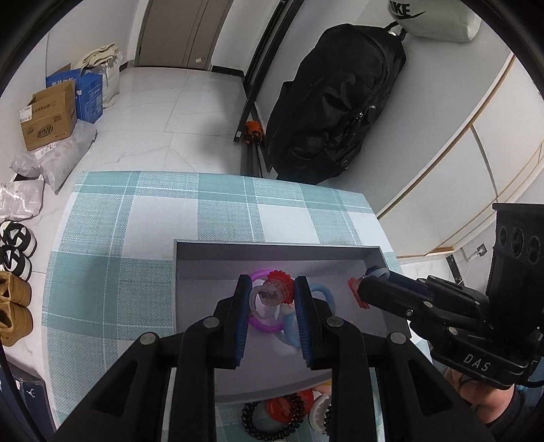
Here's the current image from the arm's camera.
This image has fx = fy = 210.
Prompt: what is distance of point (127,308) to the camera
Use millimetres. Format: JSON
Response: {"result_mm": 129}

Prompt: what is distance between point (119,271) and point (387,320)
Use millimetres. Format: JSON
Response: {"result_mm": 245}

Prompt: Which object has the greater depth, point (274,91) or point (119,271)? Format: JSON
Response: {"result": "point (274,91)"}

Prompt: Give the depth of point (387,320) relative to the camera. Use millimetres. Format: JSON
Response: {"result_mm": 164}

Prompt: Measured from the camera, is point (298,233) farther than point (173,307)? Format: JSON
Response: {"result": true}

Prompt: How much distance separates the camera from point (137,337)? Use millimetres. Format: JSON
Response: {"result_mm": 121}

